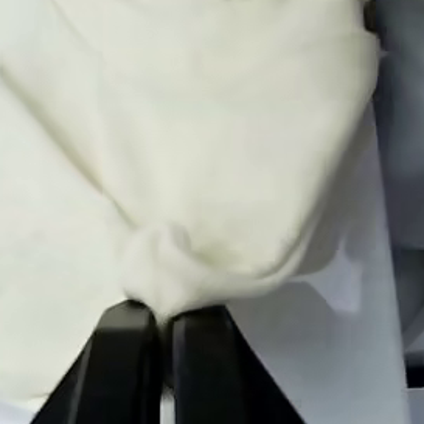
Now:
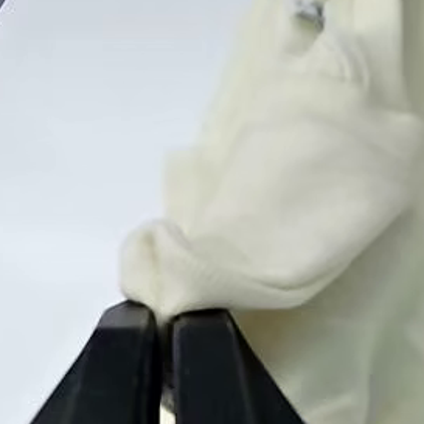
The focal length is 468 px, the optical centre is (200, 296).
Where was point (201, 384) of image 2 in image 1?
on the gripper
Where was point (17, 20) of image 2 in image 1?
out of view
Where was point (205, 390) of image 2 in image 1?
on the gripper
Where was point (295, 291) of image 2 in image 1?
moved
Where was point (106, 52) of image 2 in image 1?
out of view
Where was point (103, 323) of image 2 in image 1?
on the gripper
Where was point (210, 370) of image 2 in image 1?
on the gripper
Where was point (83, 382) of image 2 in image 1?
on the gripper
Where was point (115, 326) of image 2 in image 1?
on the gripper
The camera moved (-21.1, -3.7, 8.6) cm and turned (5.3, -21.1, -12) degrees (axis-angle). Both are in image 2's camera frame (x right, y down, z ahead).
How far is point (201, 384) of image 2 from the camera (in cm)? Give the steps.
Match in image 1: it moves with the camera, so can't triangulate
Depth by eye ≈ 6.6 cm
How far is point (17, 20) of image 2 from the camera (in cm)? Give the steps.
Match in image 1: out of view, so can't triangulate
Depth by eye ≈ 48.4 cm
